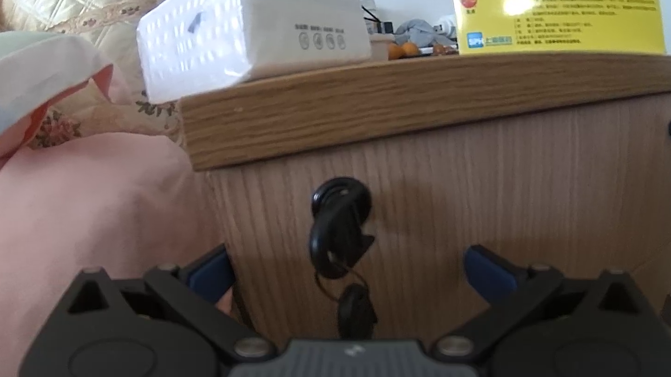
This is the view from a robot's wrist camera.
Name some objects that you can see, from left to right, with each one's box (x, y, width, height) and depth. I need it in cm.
- gray cloth: [395, 19, 59, 29]; 49.7 cm
- orange fruit: [401, 41, 19, 16]; 45.7 cm

